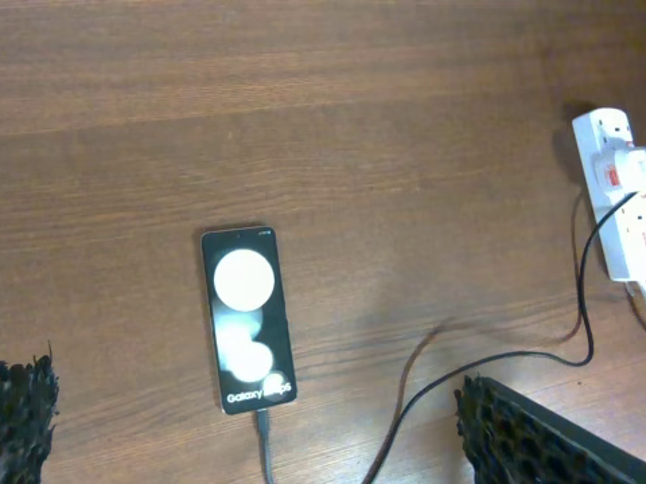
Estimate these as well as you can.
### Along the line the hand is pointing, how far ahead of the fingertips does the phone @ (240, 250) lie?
11.5in ahead.

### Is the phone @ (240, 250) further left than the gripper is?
yes

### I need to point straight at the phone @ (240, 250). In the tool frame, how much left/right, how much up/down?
You'd move 1.0in to the left and 4.5in down.

